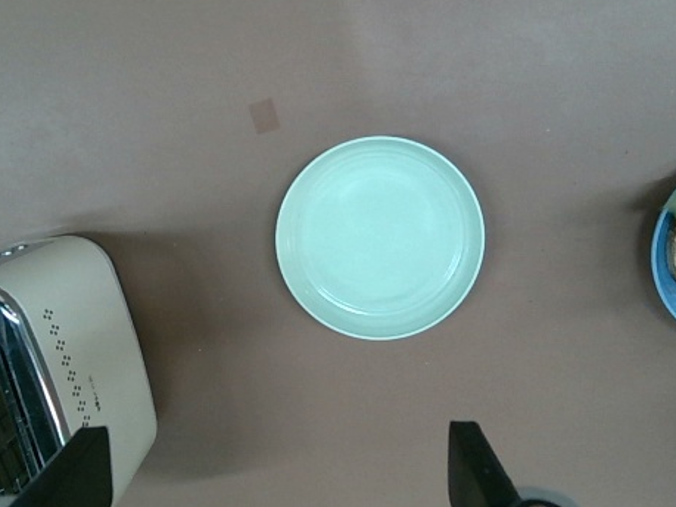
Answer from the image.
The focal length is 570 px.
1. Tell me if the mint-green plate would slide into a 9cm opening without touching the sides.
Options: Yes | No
No
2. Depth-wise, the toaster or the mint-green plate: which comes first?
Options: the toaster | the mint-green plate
the toaster
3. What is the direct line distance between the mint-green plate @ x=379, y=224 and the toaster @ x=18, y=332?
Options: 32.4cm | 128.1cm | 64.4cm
32.4cm
